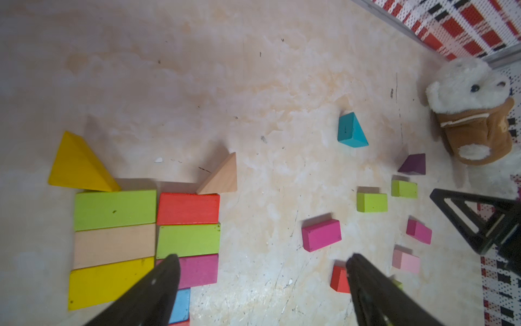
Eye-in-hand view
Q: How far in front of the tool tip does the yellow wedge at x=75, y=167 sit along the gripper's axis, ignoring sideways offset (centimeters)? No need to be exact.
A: ~7 centimeters
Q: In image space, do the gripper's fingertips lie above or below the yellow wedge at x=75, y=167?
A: Below
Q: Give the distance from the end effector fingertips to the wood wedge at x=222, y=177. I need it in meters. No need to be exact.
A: ~0.11 meters
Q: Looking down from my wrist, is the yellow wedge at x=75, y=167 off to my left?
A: Yes
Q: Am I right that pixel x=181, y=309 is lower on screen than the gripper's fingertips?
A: Yes
